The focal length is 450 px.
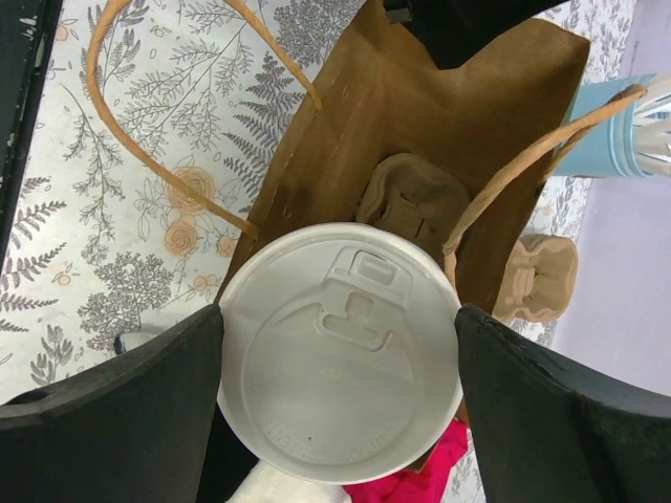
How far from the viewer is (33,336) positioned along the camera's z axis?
0.334m

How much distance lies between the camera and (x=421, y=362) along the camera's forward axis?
14.1 cm

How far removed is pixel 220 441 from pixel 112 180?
0.213 metres

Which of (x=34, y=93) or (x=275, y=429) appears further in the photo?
(x=34, y=93)

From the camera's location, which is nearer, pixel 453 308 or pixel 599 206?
pixel 453 308

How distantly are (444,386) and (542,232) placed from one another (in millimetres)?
580

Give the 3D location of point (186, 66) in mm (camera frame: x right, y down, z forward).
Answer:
(-119, -148, 363)

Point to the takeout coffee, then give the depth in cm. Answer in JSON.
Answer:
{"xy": [344, 356], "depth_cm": 14.5}

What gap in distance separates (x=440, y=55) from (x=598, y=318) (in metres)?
0.599

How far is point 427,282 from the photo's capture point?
140 millimetres

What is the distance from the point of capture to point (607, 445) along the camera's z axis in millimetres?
61

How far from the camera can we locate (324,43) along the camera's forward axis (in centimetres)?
42.5

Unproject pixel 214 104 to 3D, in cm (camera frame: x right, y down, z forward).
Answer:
(-10.1, -12.2, 37.9)

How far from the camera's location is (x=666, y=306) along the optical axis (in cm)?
60.9

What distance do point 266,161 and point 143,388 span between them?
342mm

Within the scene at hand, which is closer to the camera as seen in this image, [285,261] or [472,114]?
[285,261]

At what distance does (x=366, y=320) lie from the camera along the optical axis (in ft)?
0.473

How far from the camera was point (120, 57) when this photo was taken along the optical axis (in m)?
0.338

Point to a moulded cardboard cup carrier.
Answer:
(412, 199)
